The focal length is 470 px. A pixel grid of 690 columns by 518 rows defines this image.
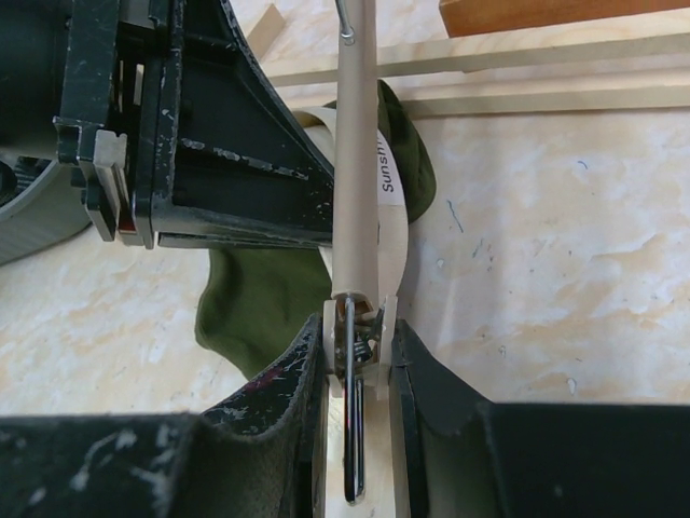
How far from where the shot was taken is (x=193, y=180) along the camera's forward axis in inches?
6.07

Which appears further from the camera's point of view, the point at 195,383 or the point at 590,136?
the point at 195,383

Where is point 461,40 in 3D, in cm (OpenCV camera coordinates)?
(6.1, -11.4, 23.8)

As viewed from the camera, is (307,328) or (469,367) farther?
(469,367)

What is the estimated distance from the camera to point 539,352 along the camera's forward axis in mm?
183

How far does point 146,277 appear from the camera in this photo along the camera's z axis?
1.174 feet

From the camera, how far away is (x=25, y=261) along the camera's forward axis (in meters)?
0.483

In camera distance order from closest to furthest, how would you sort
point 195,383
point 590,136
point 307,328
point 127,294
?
point 307,328 < point 590,136 < point 195,383 < point 127,294

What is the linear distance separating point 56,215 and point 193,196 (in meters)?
0.337

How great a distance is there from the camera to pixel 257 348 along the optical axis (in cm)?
25.8

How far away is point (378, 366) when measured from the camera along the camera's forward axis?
0.128 m

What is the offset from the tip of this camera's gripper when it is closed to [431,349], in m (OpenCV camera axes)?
(0.032, 0.019, 0.059)

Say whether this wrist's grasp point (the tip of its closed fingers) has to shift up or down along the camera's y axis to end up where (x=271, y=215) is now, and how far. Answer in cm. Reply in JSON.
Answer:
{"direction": "up", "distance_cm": 3.7}

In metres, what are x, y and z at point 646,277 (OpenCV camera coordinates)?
(0.120, 0.007, 0.176)

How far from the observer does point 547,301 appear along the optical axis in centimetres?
19.2

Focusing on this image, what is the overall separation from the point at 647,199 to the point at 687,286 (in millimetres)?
44

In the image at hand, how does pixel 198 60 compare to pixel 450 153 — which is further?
pixel 450 153

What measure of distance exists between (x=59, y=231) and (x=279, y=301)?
28.4 cm

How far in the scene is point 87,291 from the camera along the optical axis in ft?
1.278

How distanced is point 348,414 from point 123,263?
0.324 meters

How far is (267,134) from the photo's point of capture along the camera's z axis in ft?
0.550

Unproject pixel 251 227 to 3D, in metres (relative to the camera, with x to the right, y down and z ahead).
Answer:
(-0.030, -0.010, 0.155)

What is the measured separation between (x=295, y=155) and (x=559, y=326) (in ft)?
0.408

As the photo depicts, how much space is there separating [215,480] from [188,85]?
0.147 meters

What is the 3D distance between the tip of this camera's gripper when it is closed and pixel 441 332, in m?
0.072

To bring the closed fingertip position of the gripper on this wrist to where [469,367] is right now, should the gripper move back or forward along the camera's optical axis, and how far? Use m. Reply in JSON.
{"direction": "forward", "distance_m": 0.046}

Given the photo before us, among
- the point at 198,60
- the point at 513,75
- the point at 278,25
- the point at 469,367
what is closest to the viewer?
the point at 198,60
